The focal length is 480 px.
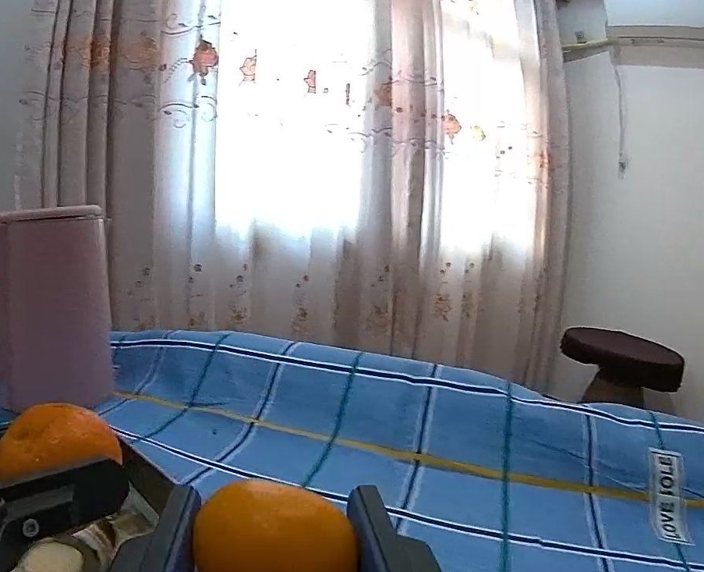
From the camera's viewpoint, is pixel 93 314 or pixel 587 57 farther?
pixel 587 57

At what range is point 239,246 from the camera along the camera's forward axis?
1242mm

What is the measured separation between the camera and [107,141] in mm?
972

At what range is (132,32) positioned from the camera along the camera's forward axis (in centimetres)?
96.5

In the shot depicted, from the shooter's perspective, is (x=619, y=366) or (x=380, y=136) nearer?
(x=380, y=136)

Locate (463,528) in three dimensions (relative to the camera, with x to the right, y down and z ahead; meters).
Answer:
(0.083, 0.162, 0.294)

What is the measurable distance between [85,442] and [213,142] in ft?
3.610

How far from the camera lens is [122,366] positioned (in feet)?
1.703

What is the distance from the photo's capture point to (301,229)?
1.362 metres

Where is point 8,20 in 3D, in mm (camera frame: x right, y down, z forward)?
(-735, -674, 775)

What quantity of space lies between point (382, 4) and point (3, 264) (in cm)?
141.8

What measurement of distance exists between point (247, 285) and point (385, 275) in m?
0.453

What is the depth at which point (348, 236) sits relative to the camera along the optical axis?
59.29 inches

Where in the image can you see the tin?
(141, 474)

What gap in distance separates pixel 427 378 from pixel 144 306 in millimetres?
851

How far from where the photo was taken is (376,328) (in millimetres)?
1519

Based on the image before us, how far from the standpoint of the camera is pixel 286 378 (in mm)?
462

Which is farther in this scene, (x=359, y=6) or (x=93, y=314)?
(x=359, y=6)
